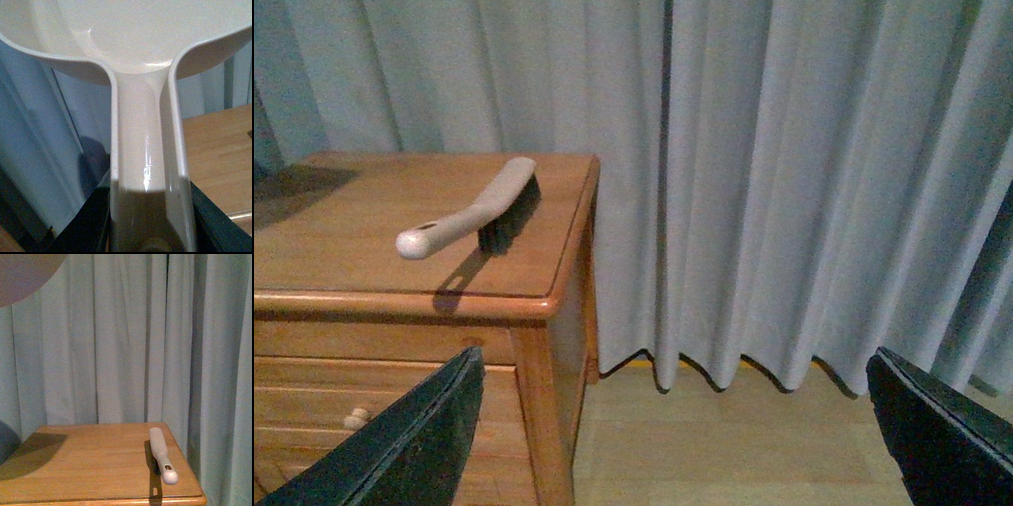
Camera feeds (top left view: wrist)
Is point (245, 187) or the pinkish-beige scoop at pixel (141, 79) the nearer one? the pinkish-beige scoop at pixel (141, 79)
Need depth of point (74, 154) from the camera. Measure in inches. 30.9 in
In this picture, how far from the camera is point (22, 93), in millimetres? 643 mm
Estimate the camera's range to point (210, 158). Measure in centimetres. 56.2 cm
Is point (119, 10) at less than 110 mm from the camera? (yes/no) no
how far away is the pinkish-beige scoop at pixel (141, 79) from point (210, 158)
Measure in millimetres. 511 mm
